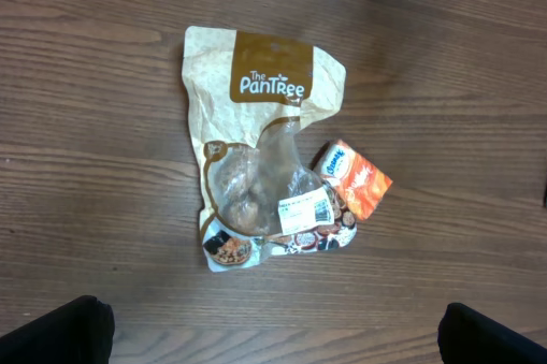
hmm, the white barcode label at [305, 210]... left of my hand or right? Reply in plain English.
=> From the hand's current position, the white barcode label at [305, 210] is to the right.
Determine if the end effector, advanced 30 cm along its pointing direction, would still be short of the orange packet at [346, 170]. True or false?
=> False.
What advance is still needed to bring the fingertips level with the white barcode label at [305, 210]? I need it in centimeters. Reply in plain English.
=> For the fingertips to be even with the white barcode label at [305, 210], the arm must advance 20.0 cm.
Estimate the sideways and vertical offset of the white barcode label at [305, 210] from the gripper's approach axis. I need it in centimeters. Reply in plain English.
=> To center the white barcode label at [305, 210] on the tool axis, the gripper moves 3.0 cm to the right and 7.7 cm down.
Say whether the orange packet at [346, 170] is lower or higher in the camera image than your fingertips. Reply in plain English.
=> In the camera image, the orange packet at [346, 170] appears higher than the fingertips.
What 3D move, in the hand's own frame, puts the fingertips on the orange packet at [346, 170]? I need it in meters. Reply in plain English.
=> In the gripper's own frame, the offset from the fingertips to the orange packet at [346, 170] is 0.074 m to the right, 0.058 m down and 0.250 m forward.
